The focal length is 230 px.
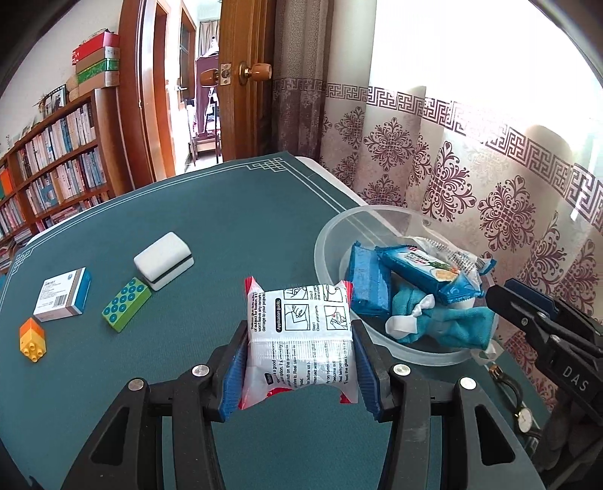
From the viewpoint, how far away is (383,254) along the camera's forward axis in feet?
0.764

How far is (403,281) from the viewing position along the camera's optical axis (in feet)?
0.739

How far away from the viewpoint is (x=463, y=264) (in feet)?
0.704

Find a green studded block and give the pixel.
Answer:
(126,303)

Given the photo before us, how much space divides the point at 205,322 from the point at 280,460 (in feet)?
0.459

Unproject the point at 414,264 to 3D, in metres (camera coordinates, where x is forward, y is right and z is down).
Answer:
(0.208, 0.108, -0.001)

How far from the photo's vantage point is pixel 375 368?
0.079 meters

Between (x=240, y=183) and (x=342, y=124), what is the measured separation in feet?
1.431

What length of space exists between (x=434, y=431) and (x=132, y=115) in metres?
1.510

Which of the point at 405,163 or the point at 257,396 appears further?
the point at 405,163

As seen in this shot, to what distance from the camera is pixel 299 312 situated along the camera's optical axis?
98 mm

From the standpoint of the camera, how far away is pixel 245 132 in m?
0.563

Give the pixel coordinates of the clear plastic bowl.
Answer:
(328, 234)

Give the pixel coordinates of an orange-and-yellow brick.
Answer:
(33, 339)

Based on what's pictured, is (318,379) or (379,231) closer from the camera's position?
(318,379)

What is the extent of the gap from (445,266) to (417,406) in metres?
0.186

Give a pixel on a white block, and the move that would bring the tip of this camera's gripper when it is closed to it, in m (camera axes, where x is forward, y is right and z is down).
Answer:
(164, 260), offset (0.085, -0.148, -0.040)

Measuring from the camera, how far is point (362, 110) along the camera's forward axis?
58.8 centimetres

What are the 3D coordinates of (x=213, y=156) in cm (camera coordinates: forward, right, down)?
(274.7, -121.9, -147.6)

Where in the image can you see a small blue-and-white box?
(62, 294)

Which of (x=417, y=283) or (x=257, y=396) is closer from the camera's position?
(x=257, y=396)

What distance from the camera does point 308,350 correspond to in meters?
0.091

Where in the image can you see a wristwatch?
(522, 415)
